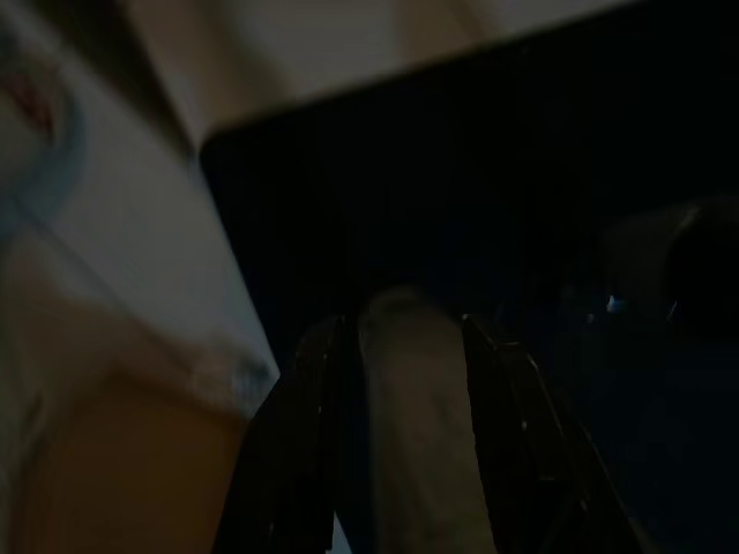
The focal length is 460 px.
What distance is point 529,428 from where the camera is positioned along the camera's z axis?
71mm

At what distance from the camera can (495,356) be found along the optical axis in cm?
8.4
